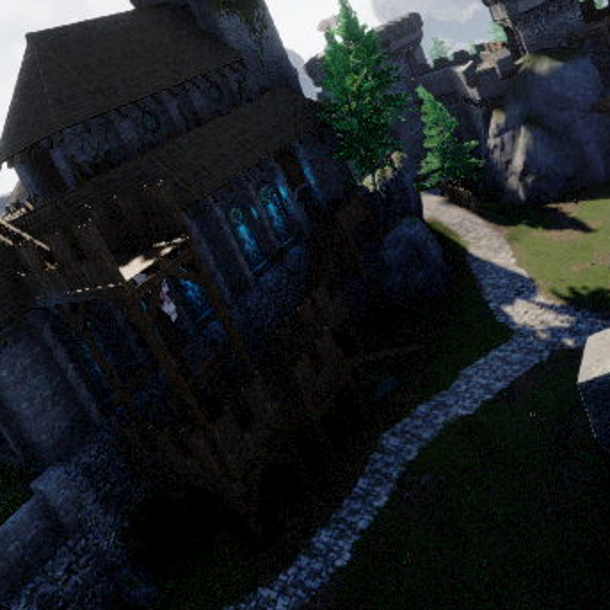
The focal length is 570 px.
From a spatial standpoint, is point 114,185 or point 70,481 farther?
point 114,185

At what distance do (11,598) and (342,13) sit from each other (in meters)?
37.5

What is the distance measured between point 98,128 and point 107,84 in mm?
2946

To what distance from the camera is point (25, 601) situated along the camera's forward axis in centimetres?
2084

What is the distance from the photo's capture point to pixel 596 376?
9.84m

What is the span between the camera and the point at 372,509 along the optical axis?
2259cm

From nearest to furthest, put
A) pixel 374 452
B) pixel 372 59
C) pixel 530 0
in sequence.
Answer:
pixel 374 452 → pixel 372 59 → pixel 530 0

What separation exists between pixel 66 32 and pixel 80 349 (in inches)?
731

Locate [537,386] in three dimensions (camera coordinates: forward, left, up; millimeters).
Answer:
(27588, -10717, -3468)

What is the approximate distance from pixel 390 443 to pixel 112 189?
17.2m

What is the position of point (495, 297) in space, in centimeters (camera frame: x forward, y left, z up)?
(3664, -1197, 77)

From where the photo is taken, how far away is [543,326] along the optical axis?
32089mm

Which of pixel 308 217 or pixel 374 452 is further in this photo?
pixel 308 217

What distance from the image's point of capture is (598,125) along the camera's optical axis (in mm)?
43631

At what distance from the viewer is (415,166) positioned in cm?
6521

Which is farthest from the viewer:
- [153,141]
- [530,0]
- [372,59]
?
[530,0]

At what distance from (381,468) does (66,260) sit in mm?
14778

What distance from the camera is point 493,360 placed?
30.8 m

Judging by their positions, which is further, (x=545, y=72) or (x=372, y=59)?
(x=545, y=72)

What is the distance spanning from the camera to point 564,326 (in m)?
31.3

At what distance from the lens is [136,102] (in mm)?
29664

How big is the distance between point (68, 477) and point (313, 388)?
9.93m

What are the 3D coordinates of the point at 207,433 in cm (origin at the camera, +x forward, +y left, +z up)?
(2017, 332, -410)
